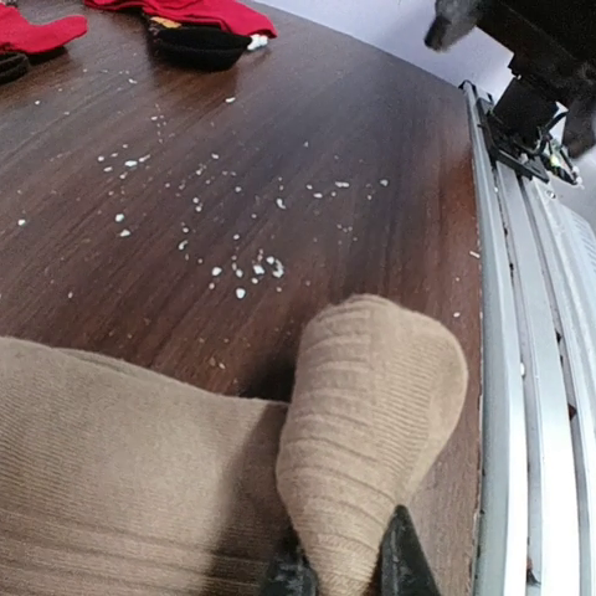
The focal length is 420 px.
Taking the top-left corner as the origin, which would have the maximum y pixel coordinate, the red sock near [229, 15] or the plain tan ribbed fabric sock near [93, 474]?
the plain tan ribbed fabric sock
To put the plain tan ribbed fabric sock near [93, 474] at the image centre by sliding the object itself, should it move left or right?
right
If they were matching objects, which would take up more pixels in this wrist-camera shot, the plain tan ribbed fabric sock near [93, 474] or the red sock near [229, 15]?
the plain tan ribbed fabric sock
